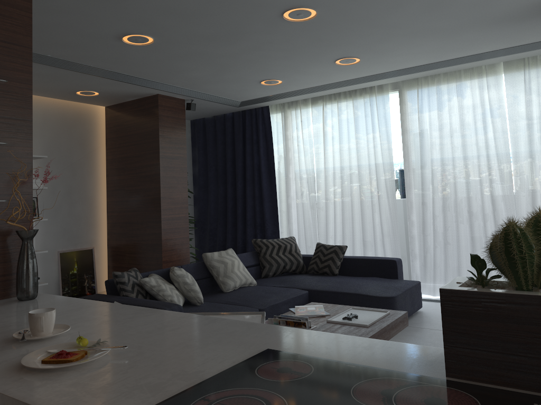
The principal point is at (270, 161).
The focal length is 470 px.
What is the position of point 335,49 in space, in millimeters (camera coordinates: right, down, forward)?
(597, -1028, 4308)

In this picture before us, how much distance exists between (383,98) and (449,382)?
5.04 metres

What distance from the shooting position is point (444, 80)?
5393 millimetres

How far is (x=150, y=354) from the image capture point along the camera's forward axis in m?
1.36

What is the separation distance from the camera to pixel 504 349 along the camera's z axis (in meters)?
1.03

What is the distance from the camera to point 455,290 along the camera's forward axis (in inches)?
42.8

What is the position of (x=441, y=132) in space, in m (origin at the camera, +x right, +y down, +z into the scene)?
(1.95, -0.32, 5.32)

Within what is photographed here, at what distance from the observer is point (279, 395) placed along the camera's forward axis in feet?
3.35

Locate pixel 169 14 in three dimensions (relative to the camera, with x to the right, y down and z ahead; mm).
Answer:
(-724, -1050, 3339)

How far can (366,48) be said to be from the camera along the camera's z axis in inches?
169

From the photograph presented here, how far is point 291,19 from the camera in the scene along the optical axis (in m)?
3.53

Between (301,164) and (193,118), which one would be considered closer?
(301,164)

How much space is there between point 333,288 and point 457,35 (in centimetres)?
260

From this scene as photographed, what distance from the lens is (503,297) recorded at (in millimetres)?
1031

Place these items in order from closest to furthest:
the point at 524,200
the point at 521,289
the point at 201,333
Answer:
the point at 521,289
the point at 201,333
the point at 524,200

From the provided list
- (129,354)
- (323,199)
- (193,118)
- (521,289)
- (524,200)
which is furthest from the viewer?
(193,118)

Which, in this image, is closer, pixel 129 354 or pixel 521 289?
pixel 521 289

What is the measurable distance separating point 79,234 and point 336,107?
3.71m

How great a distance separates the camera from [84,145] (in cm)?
611

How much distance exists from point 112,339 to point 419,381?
975 millimetres

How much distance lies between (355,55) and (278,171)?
2.59 m

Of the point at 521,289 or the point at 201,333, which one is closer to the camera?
the point at 521,289

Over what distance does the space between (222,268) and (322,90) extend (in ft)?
8.52
